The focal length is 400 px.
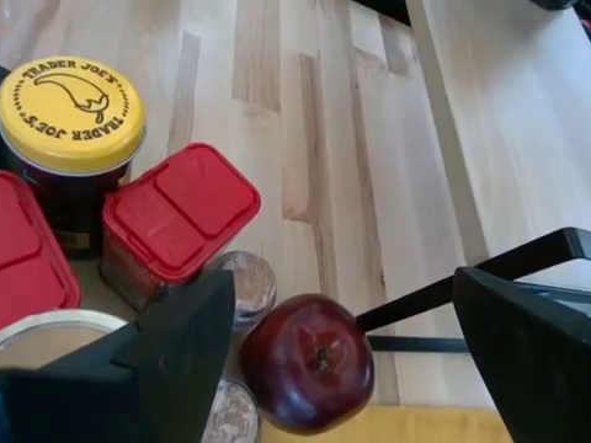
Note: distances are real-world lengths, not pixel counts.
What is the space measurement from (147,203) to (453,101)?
151 millimetres

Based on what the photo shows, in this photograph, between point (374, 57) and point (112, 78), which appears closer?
point (112, 78)

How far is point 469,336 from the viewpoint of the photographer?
0.313 feet

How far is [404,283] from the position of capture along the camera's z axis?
32.3 centimetres

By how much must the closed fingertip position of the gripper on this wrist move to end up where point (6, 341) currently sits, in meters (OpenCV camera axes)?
(-0.092, 0.015, 0.000)

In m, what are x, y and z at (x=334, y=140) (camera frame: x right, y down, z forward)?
(0.035, -0.072, 0.354)

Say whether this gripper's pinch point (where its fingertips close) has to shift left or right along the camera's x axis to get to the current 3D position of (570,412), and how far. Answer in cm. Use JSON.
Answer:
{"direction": "right", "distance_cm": 3.2}

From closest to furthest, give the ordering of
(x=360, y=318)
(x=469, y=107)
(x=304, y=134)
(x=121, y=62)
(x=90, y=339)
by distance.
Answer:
1. (x=90, y=339)
2. (x=469, y=107)
3. (x=360, y=318)
4. (x=121, y=62)
5. (x=304, y=134)

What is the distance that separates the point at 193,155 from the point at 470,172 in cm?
12.8

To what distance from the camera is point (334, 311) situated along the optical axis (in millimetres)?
204

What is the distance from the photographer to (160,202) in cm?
17.6

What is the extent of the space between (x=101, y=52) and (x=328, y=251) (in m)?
0.219

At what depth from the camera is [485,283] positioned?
9.0cm

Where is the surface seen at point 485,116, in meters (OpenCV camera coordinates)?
(0.096, -0.053, 0.198)

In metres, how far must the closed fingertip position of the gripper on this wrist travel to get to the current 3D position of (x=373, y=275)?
0.211

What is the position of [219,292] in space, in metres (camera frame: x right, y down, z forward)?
(-0.018, 0.017, 0.095)

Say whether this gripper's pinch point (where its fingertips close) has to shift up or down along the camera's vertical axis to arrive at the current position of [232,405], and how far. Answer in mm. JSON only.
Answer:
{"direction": "down", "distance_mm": 64}

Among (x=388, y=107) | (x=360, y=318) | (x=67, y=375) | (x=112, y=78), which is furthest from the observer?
(x=388, y=107)

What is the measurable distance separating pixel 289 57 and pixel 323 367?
291 millimetres

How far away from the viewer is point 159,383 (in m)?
0.067

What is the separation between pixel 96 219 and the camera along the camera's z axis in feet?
0.616

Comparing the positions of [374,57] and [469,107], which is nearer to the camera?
[469,107]

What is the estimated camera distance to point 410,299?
189 mm

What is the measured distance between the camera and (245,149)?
0.308m

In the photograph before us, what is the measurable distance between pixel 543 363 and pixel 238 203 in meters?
0.146

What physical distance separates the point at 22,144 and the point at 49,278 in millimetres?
48

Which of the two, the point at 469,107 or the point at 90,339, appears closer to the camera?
the point at 90,339
